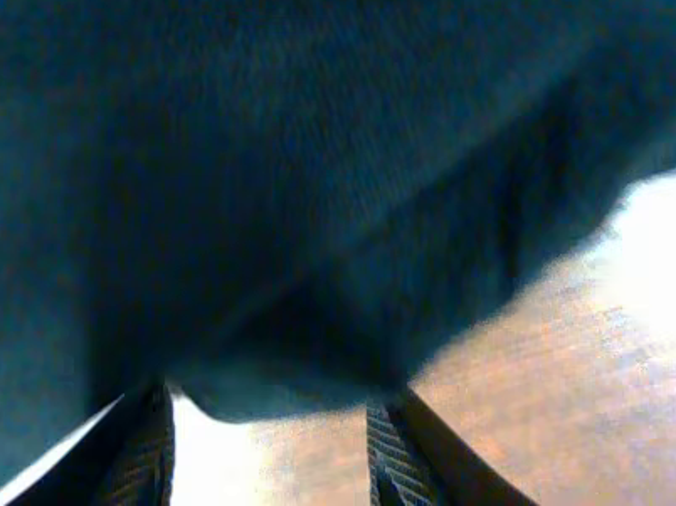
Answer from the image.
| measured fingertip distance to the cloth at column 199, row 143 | 46 mm |
